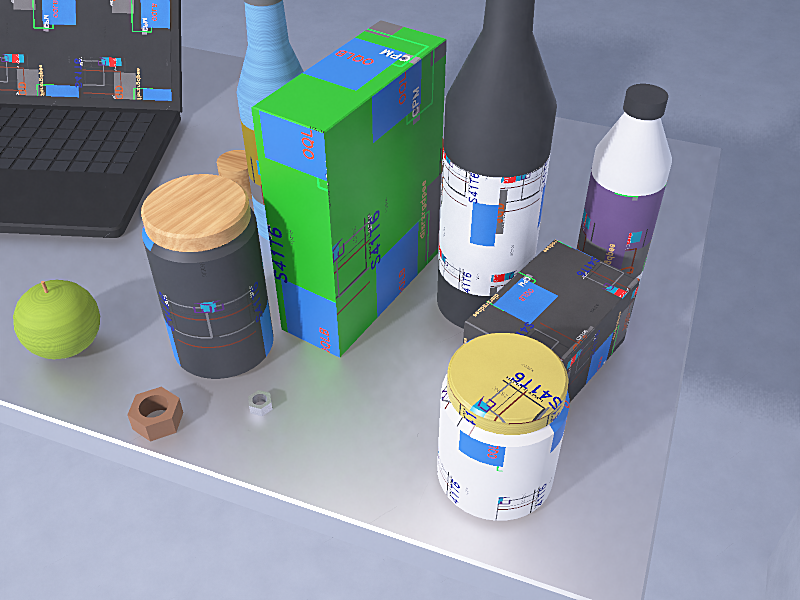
I need to know: is the bottle at (627,183) nearer the camera than the jar at (501,425) is? Return a boolean.
=> False
Say the depth of the nut at (258,398). Use inches.
=> Around 24.2 inches
Is the surface at (158,81) or is the surface at (263,231) the farther one from the camera?
=> The surface at (158,81)
What's the straight distance from the nut at (258,398) over to the jar at (501,425), in inches?
=> Around 8.4 inches
